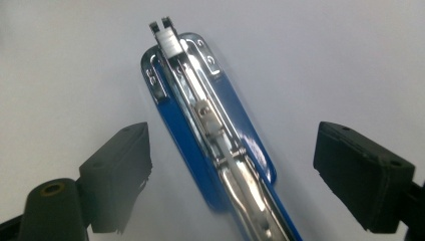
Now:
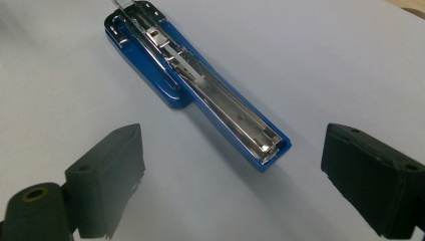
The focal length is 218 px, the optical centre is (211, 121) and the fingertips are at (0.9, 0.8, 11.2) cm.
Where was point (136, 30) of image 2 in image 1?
[180, 93]
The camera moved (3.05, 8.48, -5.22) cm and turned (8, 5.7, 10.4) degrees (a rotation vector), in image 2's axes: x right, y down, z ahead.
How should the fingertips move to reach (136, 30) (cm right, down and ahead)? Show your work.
Same point in image 1: (180, 93)
Lens distortion: small
Corrected for the turn = (180, 93) rotated by (-8, -5.7, -10.4) degrees = (156, 131)
Parallax in y = 131 - 30 = 101 px
Pixels from centre = 131 - 121 = 10 px
Depth = (focal length * move down - pixels from centre * move ahead) / parallax = (218 * 8.48 - 10 * (-5.22)) / 101 = (1848.64 - (-52.2)) / 101 = 1900.84 / 101 = 18.8 cm
Right of the camera = (x - centre x) * depth / focal length = (136 - 211) * 18.8 / 218 = -6.5 cm
Down from the camera = (y - centre y) * depth / focal length = (30 - 121) * 18.8 / 218 = -7.8 cm
From the fingertips = (right, down, depth) - fingertips = (-6.5, -7.8, 18.8) - (0.9, 0.8, 11.2) = (-7.4, -8.6, 7.6) cm
Between the fingers? no
